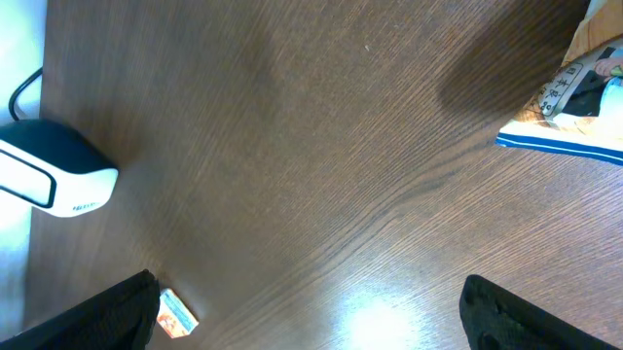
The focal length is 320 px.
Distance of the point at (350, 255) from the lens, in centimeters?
I'd estimate 31.9 cm.
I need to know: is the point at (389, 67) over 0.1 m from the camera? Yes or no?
Yes
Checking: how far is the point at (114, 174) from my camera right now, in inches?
Estimated at 16.1 in.
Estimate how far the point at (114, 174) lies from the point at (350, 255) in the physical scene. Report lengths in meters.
About 0.319 m.
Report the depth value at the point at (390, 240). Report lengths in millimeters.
Its depth is about 295 mm.
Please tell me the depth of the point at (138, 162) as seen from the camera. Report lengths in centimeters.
Roughly 39.1 cm from the viewpoint.
